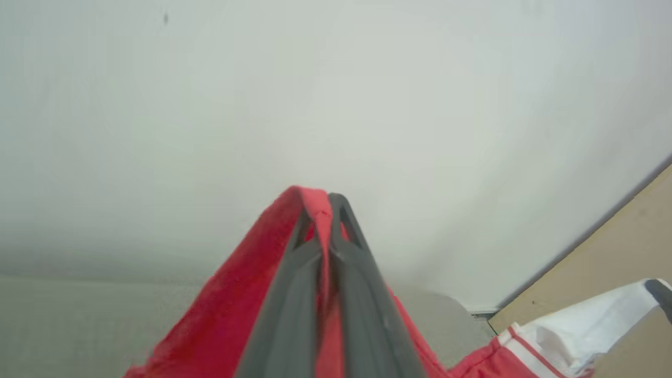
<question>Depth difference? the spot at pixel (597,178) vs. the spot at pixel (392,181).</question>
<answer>Approx. 14.4 inches.</answer>
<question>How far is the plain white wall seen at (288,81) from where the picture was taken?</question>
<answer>Approx. 15.3 inches.</answer>
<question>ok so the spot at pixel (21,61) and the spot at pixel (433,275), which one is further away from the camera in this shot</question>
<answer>The spot at pixel (433,275).</answer>
